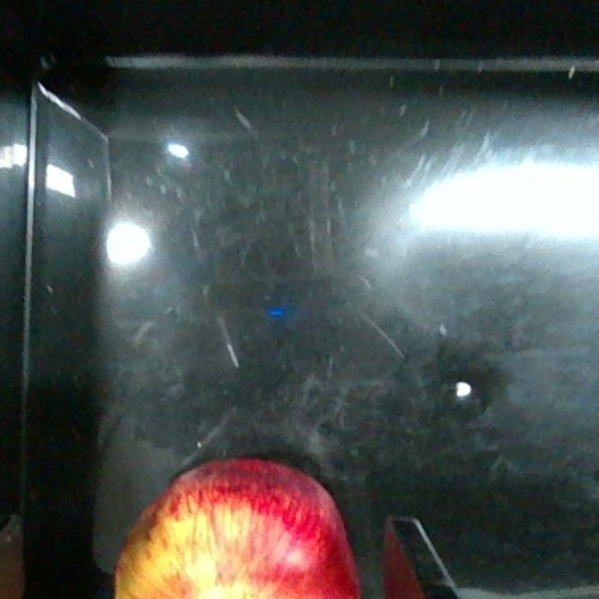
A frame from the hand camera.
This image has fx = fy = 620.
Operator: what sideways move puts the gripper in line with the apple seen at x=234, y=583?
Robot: 0.9 centimeters right.
